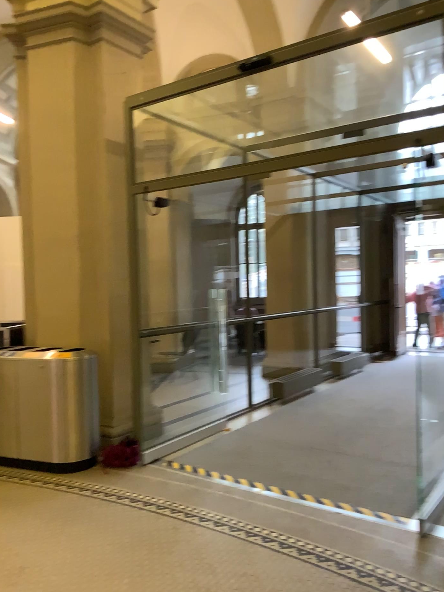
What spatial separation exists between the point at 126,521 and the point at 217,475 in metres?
0.98

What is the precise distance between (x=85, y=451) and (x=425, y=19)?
4110 mm

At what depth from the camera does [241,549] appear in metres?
2.99

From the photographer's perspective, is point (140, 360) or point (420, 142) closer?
point (420, 142)

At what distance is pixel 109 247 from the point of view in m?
4.96

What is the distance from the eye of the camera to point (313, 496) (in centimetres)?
372

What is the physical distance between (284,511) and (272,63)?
3.21 metres

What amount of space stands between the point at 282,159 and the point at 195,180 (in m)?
0.85

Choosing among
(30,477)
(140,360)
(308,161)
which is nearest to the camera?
(308,161)

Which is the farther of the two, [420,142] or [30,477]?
[30,477]

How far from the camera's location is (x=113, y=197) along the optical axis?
4.99 metres

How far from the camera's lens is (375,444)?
15.6ft

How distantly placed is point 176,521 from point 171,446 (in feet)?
5.19

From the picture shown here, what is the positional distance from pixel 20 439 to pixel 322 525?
8.83 feet

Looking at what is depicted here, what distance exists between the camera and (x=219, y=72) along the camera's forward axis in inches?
164

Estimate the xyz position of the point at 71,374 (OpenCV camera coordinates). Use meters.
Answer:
(-1.28, 0.67, 4.34)

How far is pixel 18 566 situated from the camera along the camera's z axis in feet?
9.50

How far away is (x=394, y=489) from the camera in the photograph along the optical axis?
12.4ft

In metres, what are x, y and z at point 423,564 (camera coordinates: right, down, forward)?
(1.11, 1.48, 2.83)

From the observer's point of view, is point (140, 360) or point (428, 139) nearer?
point (428, 139)

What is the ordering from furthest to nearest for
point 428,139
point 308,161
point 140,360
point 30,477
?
point 140,360 > point 30,477 > point 308,161 > point 428,139

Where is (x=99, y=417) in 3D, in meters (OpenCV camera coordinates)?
(-1.18, 1.18, 4.95)

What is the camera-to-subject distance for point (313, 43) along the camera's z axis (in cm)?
354
